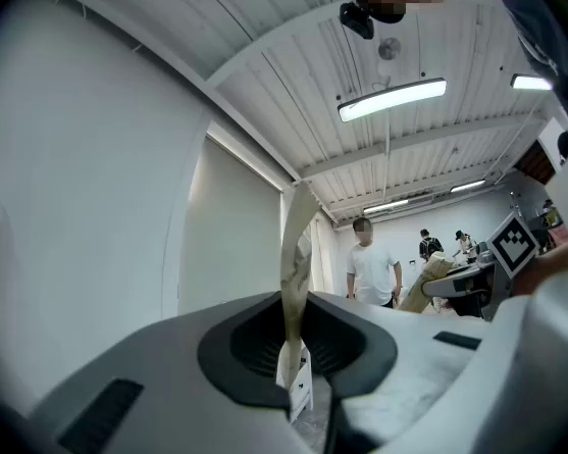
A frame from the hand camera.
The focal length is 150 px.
> What's the distance from my viewpoint to pixel (225, 280)?
Roughly 4.2 ft from the viewpoint.
> Can you tell how far pixel (348, 114) is from the camera?
About 4.0 ft.
> Where along the depth axis is pixel (343, 110), counting from the camera?
3.8 ft, roughly.
> pixel (252, 115) or pixel (396, 152) nearer to camera
Pixel (252, 115) is nearer.
> Of the two, pixel (418, 104) and pixel (405, 218), which one is farther back?
Pixel (405, 218) is farther.
> How far does pixel (396, 152) sit from pixel (252, 115)?
I get 7.0 ft.
> what's the real distance pixel (418, 104) to pixel (225, 280)
9.7 ft
> Let me check the distance from pixel (405, 218) to pixel (343, 110).
The distance is about 13.3 ft.
